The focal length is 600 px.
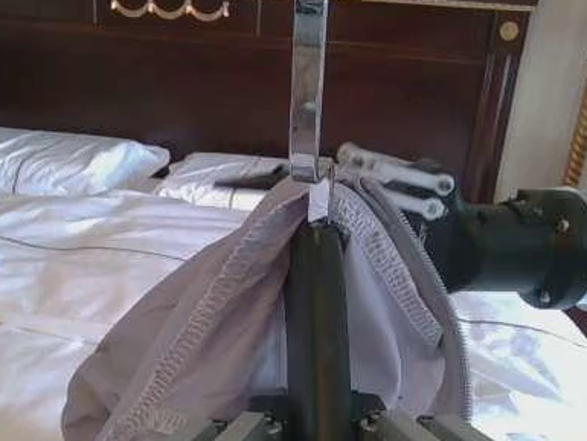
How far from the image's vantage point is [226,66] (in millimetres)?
1739

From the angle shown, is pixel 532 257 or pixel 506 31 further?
pixel 506 31

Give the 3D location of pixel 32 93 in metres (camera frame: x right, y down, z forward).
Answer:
(-0.805, -0.389, 1.862)

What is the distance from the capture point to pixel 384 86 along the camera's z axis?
1.68 m

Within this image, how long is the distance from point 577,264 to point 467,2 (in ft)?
4.61

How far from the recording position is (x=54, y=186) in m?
1.49

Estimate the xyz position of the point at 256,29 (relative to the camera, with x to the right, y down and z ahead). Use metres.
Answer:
(-0.102, -0.522, 1.695)

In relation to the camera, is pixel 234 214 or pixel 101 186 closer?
pixel 234 214

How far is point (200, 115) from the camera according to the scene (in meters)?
1.79

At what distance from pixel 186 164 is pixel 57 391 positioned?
3.207 feet

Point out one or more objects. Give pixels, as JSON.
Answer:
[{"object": "hook", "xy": [314, 32]}, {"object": "clothes hanger", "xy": [308, 70]}, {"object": "collar", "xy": [202, 337]}]

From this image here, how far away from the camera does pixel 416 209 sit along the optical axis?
12.52 inches

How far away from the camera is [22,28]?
1810 mm

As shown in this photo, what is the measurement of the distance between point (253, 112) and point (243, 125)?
52 millimetres

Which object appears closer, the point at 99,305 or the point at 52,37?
the point at 99,305

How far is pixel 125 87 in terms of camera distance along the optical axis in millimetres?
1808

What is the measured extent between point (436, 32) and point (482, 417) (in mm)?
1186

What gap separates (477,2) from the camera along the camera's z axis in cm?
157.1
